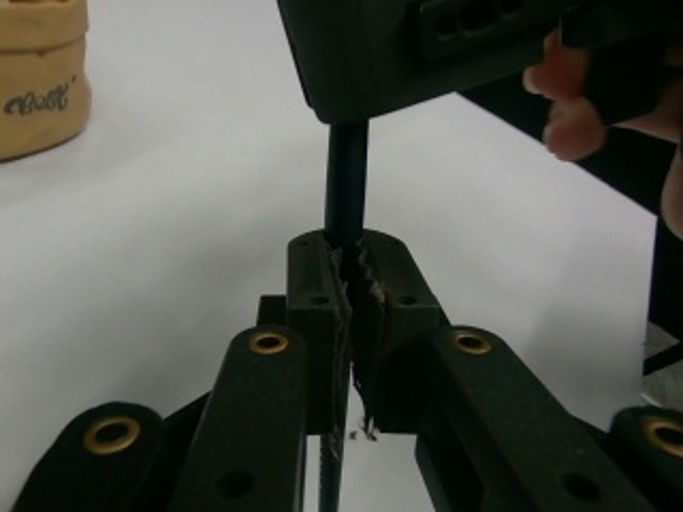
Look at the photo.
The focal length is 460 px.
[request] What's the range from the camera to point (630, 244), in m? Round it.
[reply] Somewhere near 0.41 meters.
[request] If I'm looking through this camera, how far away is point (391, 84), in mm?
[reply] That's 84 millimeters.
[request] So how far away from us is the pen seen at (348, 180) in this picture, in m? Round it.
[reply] I'd say 0.08 meters.
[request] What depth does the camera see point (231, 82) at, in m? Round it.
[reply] Roughly 0.36 meters from the viewpoint.
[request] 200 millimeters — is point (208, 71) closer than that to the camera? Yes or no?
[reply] No
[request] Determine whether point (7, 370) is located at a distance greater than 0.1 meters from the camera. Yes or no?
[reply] Yes
